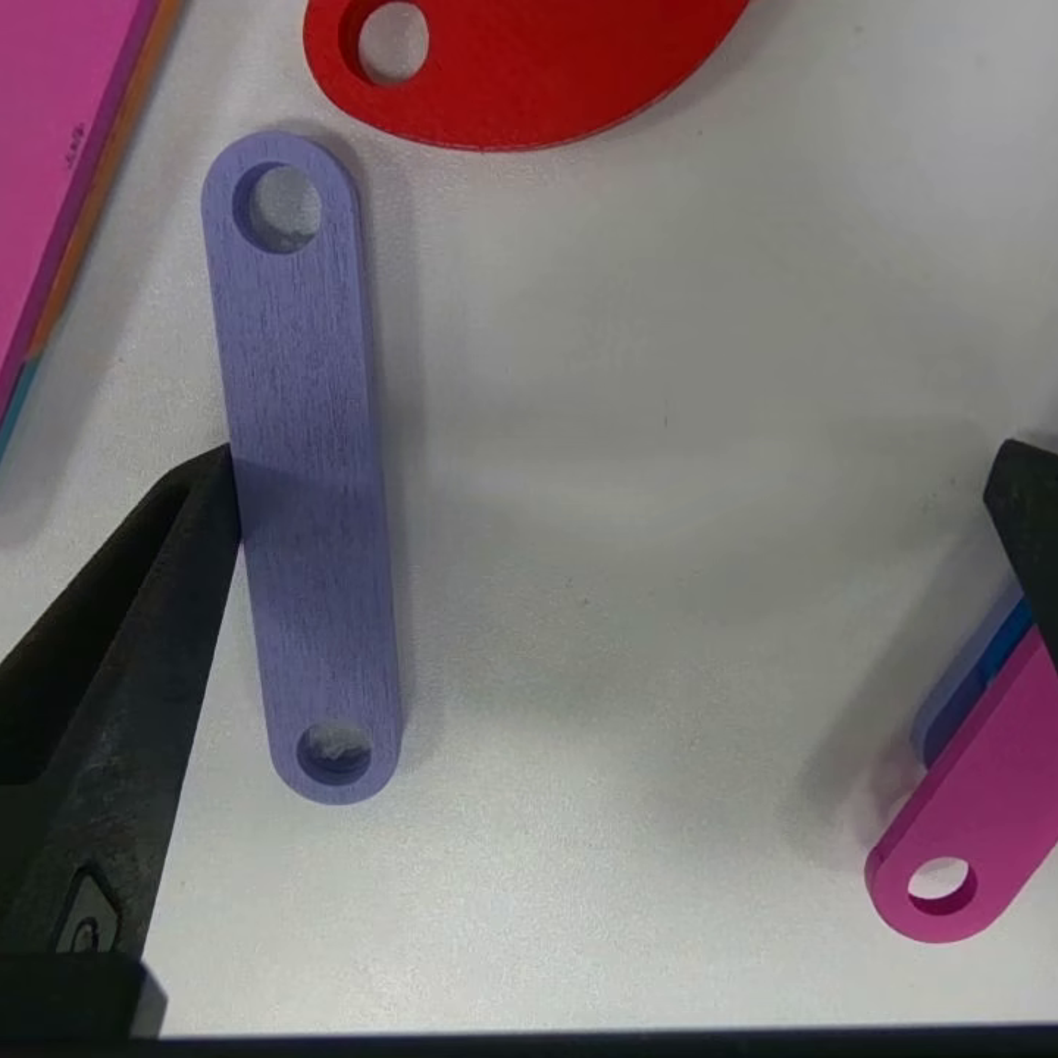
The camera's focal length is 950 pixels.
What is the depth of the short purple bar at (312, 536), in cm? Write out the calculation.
Real size ≈ 8.8 cm
Opposite edges: (275, 132), (337, 803)
Size in pixels = √((337 - 275)² + (803 - 132)²) = 674 px
Depth = focal length · real size / size in pixels = 950 · 8.8 / 674 = 12.4 cm
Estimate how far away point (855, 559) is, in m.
0.128
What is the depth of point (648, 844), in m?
0.141
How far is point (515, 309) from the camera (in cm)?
11.9
